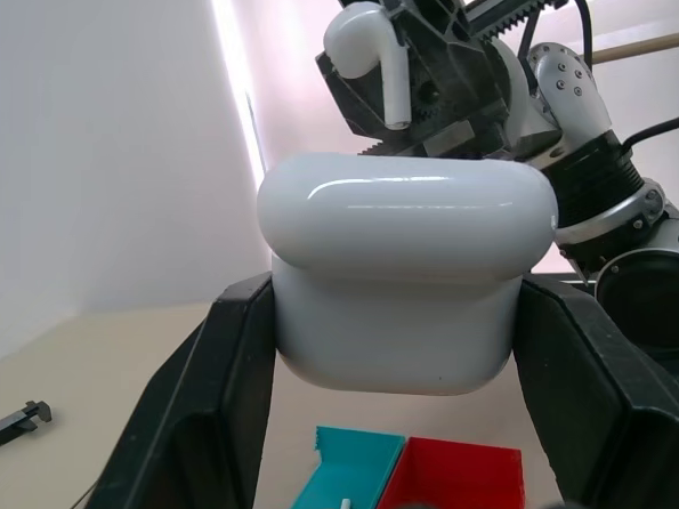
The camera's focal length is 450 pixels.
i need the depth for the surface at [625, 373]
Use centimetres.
6.0 centimetres.
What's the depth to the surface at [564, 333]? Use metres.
0.072 metres.
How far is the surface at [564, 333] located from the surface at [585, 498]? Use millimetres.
25 millimetres.
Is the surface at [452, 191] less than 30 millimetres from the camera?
No.
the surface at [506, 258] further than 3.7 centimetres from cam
Yes.
